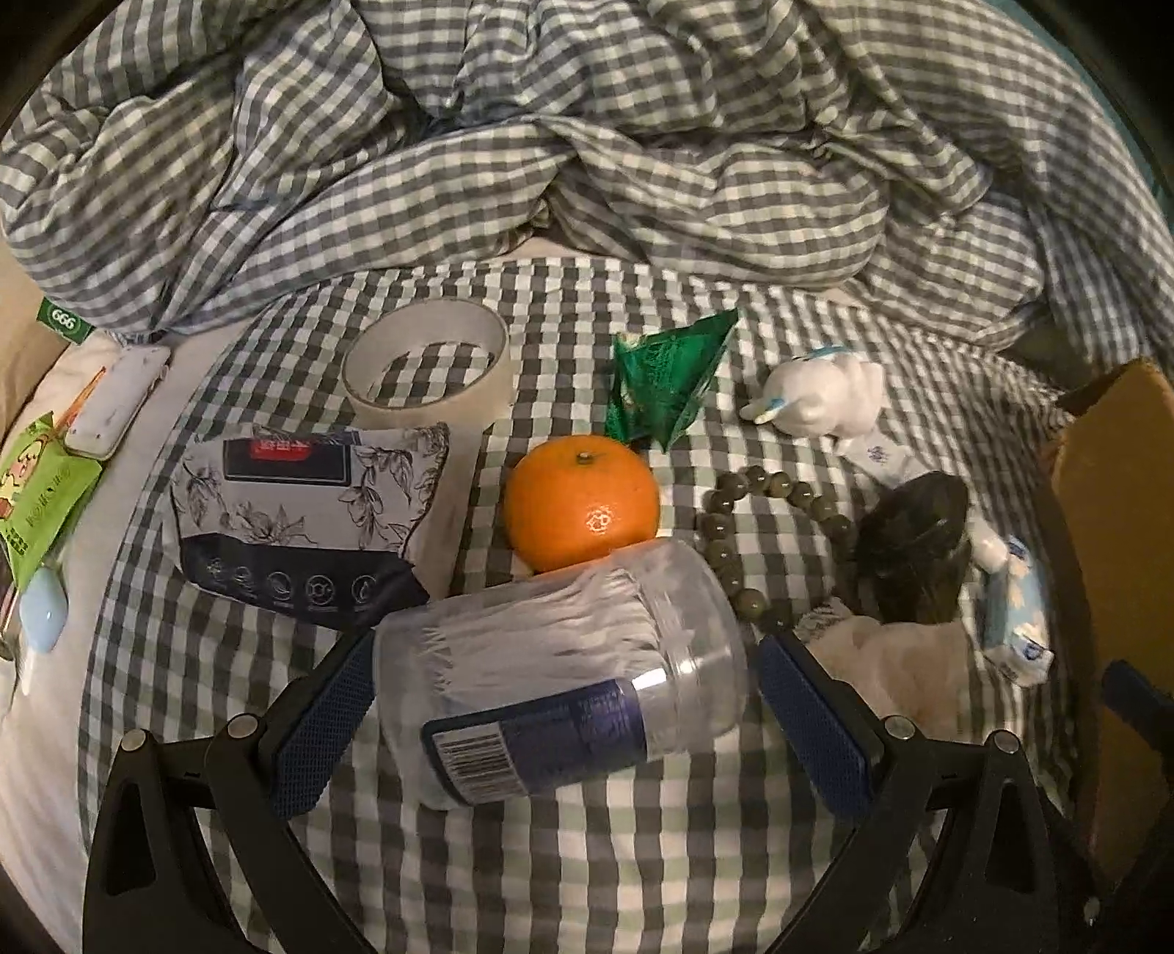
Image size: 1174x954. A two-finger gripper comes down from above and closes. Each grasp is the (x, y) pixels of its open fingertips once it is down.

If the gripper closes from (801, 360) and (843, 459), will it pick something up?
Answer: Yes

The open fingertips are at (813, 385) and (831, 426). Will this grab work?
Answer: No

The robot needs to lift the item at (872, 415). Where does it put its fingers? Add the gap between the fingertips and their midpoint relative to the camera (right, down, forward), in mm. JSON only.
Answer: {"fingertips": [[781, 353], [838, 465]], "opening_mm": 74, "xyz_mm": [119, -49, 199]}

